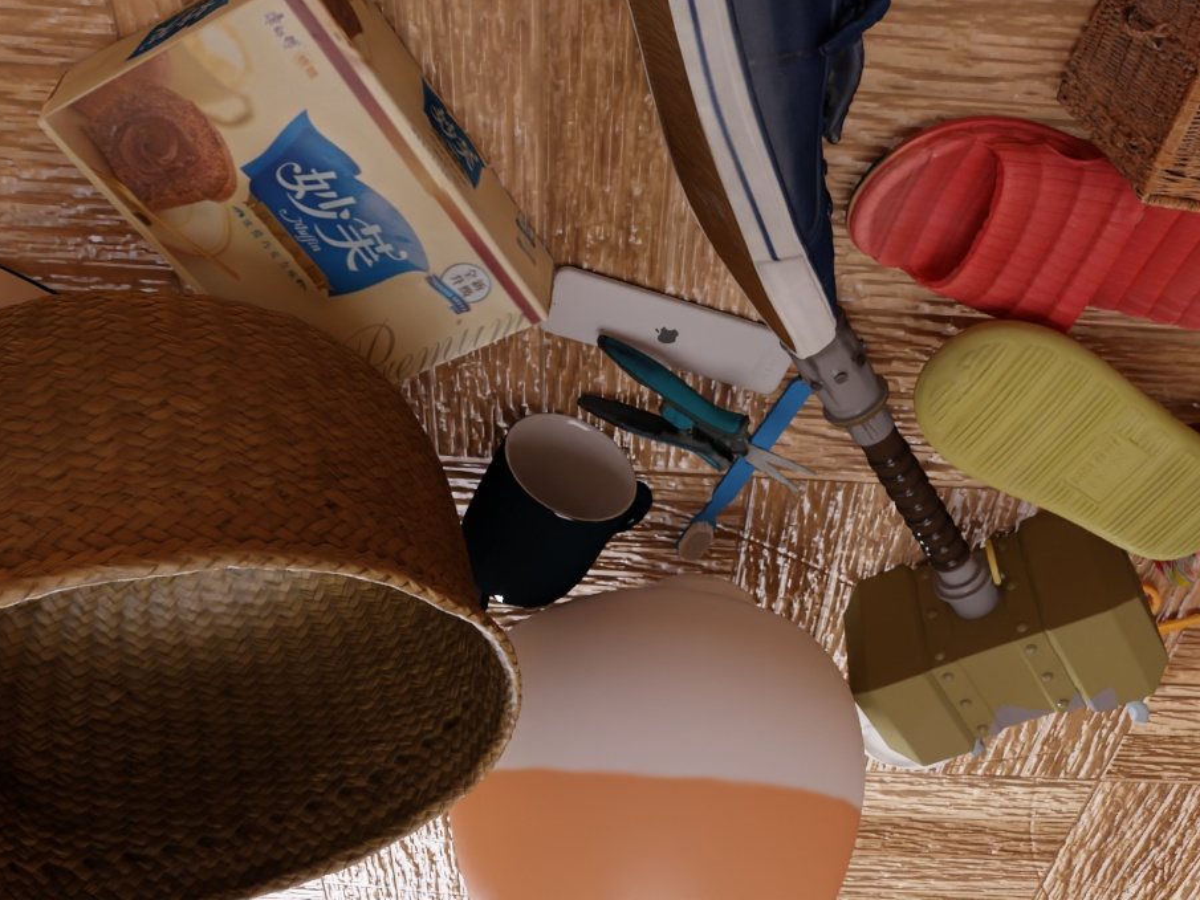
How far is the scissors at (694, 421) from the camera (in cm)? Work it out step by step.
Edge pixels: (597, 397), (793, 489)
Real span parallel to the image plane ≈ 12.5 cm
Apparent span = √((793 − 597)² + (489 − 397)²) = 217 px
Focal length ≈ 1220 px
Distance = focal length × real span / apparent span = 1220 × 12.5 / 217 = 70.3 cm
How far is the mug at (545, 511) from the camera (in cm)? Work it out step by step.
Edge pixels: (629, 460), (481, 607)
Real span parallel to the image plane ≈ 12.8 cm
Apparent span = √((629 − 481)² + (607 − 460)²) = 209 px
Distance = focal length × real span / apparent span = 1220 × 12.8 / 209 = 74.7 cm
